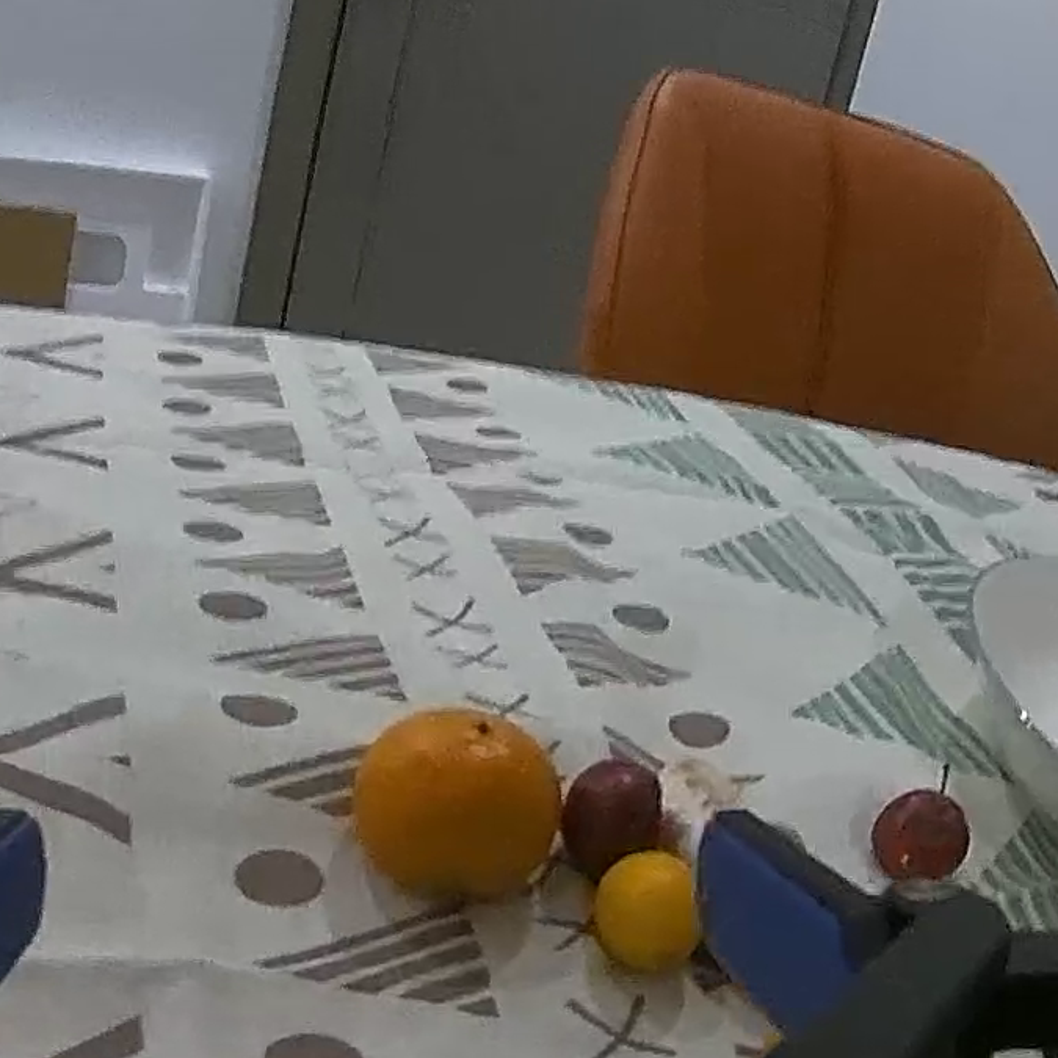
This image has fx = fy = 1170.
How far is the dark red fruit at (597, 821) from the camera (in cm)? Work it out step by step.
Real size ≈ 2.4 cm
Edge pixels: (561, 838), (662, 792)
Size in pixels = √((662 − 561)² + (838 − 792)²) = 111 px
Depth = focal length × real size / size in pixels = 1170 × 2.4 / 111 = 25.3 cm
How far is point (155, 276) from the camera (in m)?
1.66
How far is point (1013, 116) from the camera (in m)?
1.29
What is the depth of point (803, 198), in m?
0.79
